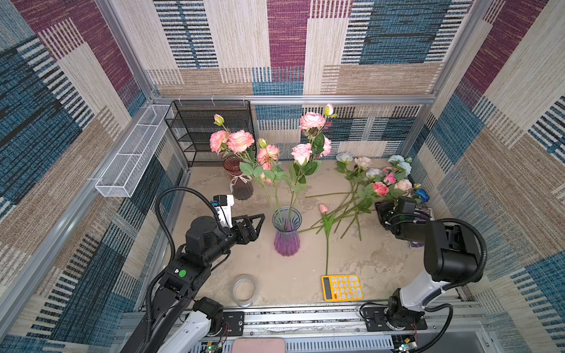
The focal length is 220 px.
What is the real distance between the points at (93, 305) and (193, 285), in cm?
42.8
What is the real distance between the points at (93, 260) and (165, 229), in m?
0.311
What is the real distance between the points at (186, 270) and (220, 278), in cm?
39.4
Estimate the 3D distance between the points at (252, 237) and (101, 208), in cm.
49.3
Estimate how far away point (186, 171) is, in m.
1.247
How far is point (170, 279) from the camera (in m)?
0.475
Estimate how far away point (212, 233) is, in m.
0.502
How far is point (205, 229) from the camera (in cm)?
49.4
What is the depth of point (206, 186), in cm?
114.0
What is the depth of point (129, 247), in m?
0.808
